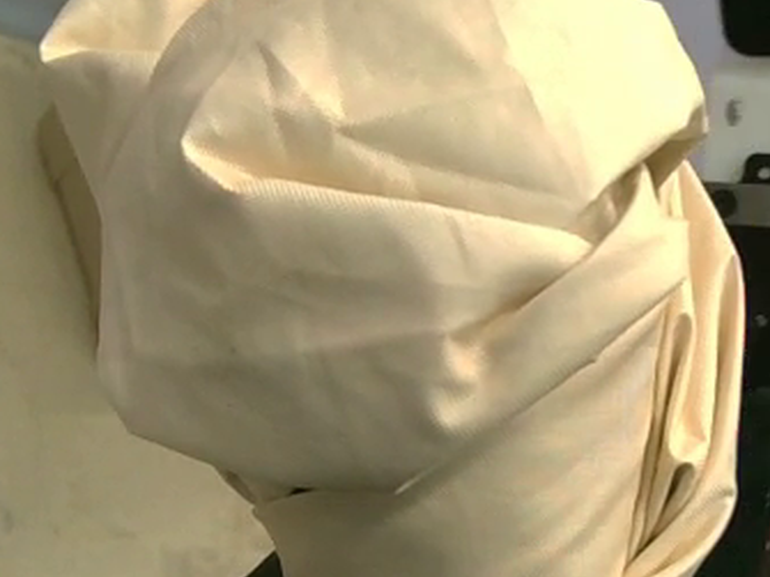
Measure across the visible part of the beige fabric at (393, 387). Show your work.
Real span ≈ 6.0 cm
Edges: (146, 434), (740, 323)
Span in the image = sqrt((740 - 146)^2 + (434 - 323)^2) = 604 px
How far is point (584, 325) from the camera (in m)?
0.076
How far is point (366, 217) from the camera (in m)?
0.071
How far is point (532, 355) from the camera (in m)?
0.075
